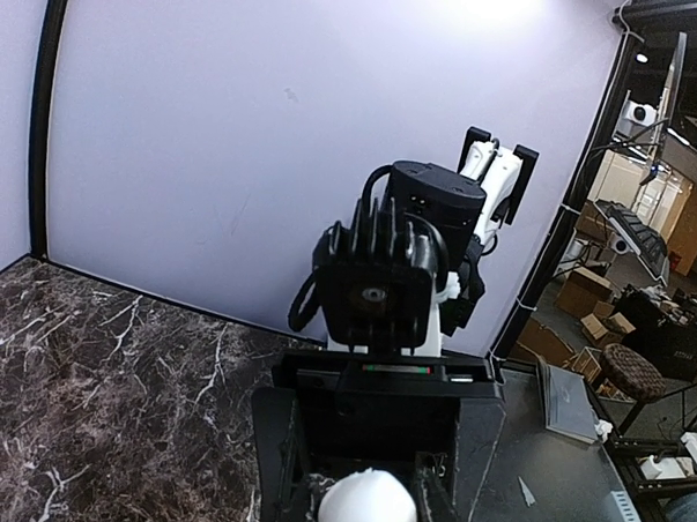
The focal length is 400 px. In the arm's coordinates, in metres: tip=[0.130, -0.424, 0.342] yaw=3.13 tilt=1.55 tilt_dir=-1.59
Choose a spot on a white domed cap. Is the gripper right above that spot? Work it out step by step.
White domed cap: pixel (368, 511)
Where the gripper would land: below the picture
Error right in the picture ≈ -0.006 m
Error up in the picture ≈ -0.017 m, after correcting for the viewing angle (in raw pixels, the point is above the landing spot)
Picture right, in the arm's axes = (cos(yaw), sin(yaw)) = (cos(3.13), sin(3.13)) = (-1.000, 0.012)
Picture up, in the arm's axes = (-sin(yaw), cos(yaw)) = (-0.012, -1.000)
Move = error right × picture right + error up × picture up = -0.006 × (-1.000, 0.012) + (-0.017) × (-0.012, -1.000) = (0.006, 0.017) m
New position = tip + move = (0.130, -0.424) + (0.006, 0.017) = (0.136, -0.407) m
Distance to move = √(0.006² + 0.017²) = 0.018 m
Lined up (within 0.02 m)? 0.018 < 0.02, so yes
